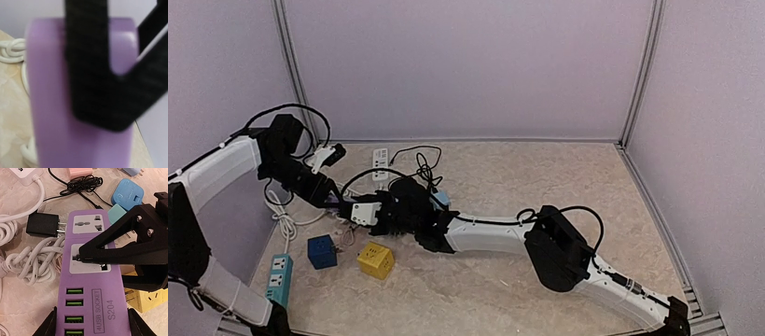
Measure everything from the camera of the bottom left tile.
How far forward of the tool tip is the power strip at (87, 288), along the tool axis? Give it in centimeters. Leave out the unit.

1.1

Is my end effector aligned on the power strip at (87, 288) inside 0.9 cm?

No.

